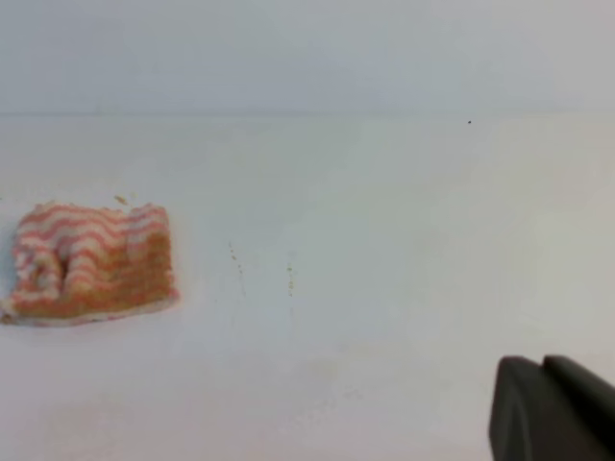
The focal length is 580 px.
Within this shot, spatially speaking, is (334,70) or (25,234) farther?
(334,70)

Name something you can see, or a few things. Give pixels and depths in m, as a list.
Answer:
- rag (91, 262): 0.364 m

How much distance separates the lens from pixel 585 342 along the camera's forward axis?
35.8 centimetres

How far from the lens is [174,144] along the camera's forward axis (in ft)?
1.72

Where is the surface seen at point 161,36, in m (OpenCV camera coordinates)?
(-0.124, -0.194, 0.539)

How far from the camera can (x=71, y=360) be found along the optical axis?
1.040 ft

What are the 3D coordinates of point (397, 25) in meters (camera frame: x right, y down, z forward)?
(0.095, -0.211, 0.559)

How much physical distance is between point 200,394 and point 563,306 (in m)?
0.24

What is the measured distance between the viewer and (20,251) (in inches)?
14.64

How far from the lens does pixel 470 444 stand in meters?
0.29

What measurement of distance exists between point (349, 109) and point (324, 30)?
0.279ft

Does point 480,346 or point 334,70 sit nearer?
point 480,346

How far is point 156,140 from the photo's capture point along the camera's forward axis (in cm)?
52.7

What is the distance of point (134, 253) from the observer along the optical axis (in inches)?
14.96

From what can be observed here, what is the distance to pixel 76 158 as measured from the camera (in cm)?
49.2

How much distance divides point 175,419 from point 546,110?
20.95 inches

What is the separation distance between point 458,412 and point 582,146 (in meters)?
0.39
